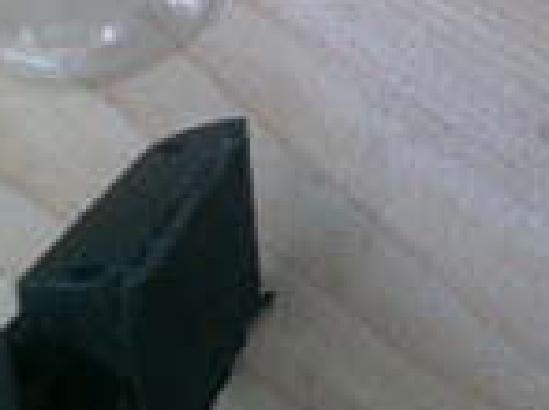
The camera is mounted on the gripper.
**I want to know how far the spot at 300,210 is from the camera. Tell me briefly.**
The camera is 4.4 in from the spot at 300,210.

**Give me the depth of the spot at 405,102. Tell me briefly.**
It's 4.5 in away.

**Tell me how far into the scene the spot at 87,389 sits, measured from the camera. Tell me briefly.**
About 2.7 in from the camera.

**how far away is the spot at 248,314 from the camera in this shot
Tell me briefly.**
It's 4.1 in away.

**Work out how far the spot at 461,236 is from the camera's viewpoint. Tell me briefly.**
4.1 in, roughly.

